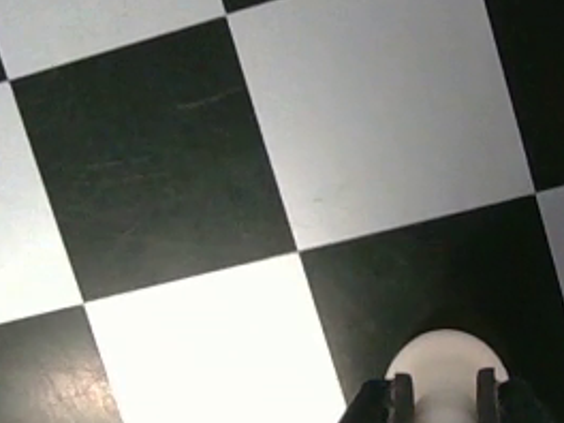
<question>Of point 5,381 and point 394,135, which is a longer way from the camera?</question>
<answer>Farther: point 5,381</answer>
<question>For this image, determine the depth of the white pawn @ 445,368. Roughly is fine.</question>
<answer>10 cm or so.</answer>
<question>Please give distance of point 22,302 from the white pawn @ 445,368. Roughly is fine.</question>
<answer>About 6 cm apart.</answer>
<question>What's the distance to point 424,30 from the camera position? Roughly is fine.</question>
<answer>Approximately 10 cm.</answer>
<question>please estimate depth for point 507,16
Roughly is fine.</question>
<answer>I'd say 10 cm.</answer>
<question>What depth would a depth sensor at the camera report for point 539,131? Roughly is fine.</question>
<answer>It's about 10 cm away.</answer>
<question>What's the depth to point 22,302? Roughly is fine.</question>
<answer>I'd estimate 12 cm.</answer>
